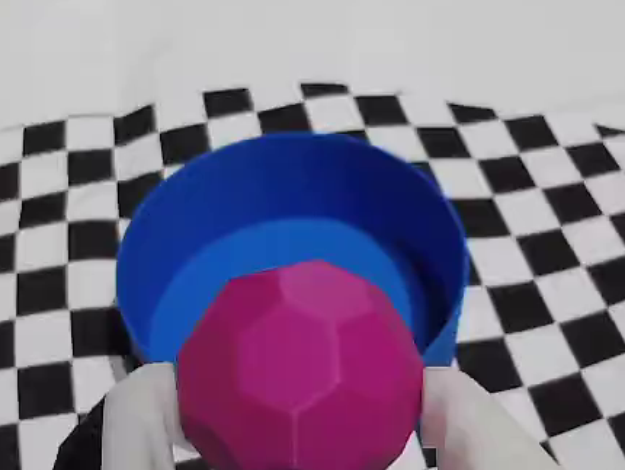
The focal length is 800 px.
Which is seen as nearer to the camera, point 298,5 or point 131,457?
point 131,457

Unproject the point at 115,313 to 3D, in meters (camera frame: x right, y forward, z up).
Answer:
(-0.066, 0.259, -0.026)

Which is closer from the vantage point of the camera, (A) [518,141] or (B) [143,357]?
(B) [143,357]

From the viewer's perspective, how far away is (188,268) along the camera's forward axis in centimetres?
27.3

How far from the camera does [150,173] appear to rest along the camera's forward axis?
30.3 cm

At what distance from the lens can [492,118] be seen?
32.3cm

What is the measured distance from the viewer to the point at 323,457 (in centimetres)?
10.7

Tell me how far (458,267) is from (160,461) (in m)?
0.135

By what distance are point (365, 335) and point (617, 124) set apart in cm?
25.0

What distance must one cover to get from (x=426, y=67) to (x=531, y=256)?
0.110 m

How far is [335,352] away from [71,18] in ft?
1.073

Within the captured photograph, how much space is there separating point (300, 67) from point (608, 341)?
0.582 ft

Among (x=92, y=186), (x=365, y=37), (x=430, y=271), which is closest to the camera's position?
(x=430, y=271)

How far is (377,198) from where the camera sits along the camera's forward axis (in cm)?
26.6

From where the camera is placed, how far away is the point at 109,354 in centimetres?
24.9

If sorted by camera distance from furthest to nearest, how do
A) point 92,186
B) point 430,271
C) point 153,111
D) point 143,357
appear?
point 153,111 > point 92,186 > point 430,271 > point 143,357

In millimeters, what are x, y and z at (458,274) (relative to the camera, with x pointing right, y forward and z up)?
(41, 221, -11)

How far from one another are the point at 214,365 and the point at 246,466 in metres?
0.015

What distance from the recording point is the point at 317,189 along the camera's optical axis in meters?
0.276

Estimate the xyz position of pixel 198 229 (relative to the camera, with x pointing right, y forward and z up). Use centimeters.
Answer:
(-3.9, 27.0, 0.2)

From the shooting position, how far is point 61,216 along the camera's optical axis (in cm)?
28.9

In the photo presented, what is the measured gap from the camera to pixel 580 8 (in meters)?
0.379
